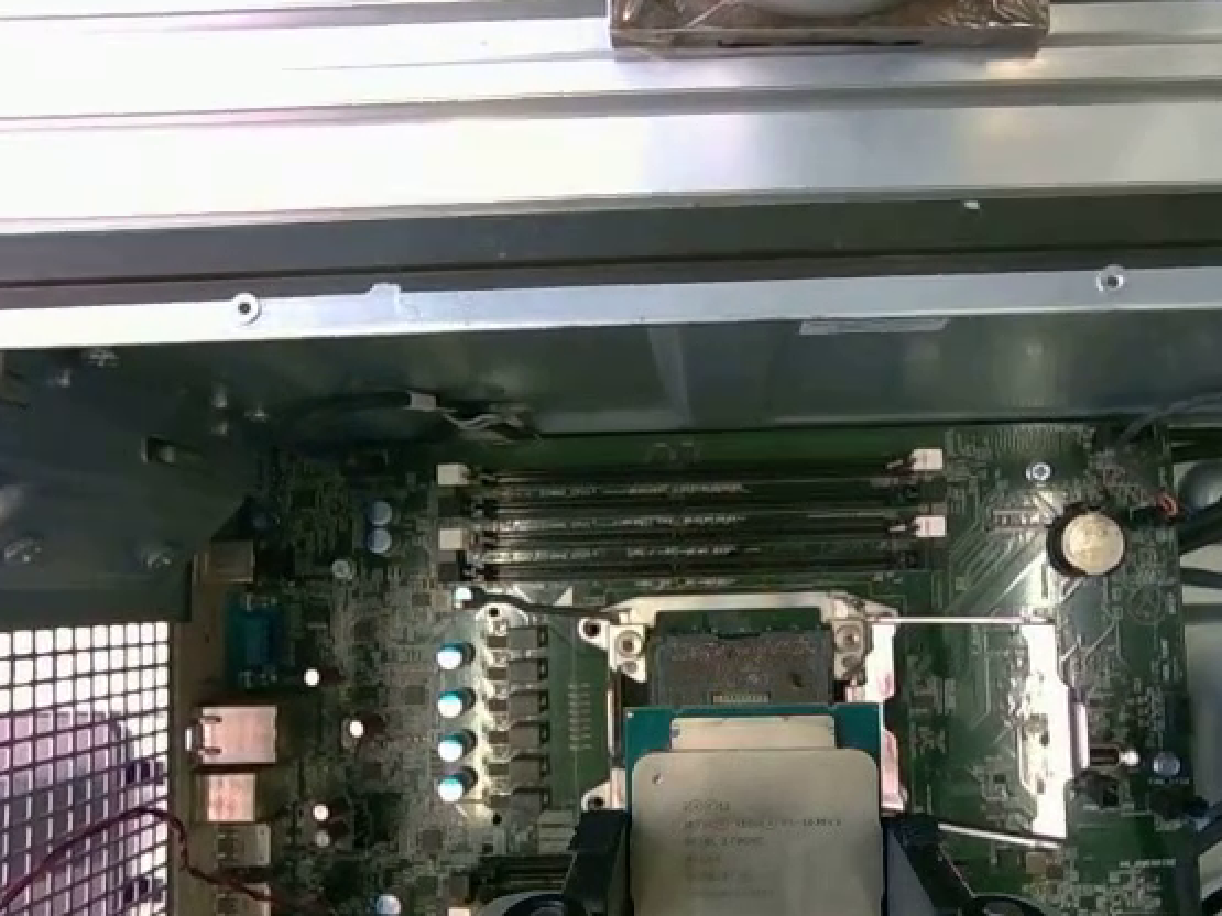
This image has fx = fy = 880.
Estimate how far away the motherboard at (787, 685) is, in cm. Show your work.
Actual size ≈ 30.5 cm
Endpoints: (225, 687), (1185, 684)
Apparent size = √((1185 - 225)² + (687 - 684)²) = 960 px
Depth = focal length · actual size / apparent size = 880 · 30.5 / 960 = 28.0 cm
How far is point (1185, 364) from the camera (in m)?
0.211
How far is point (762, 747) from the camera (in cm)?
15.5
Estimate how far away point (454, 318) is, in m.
0.138
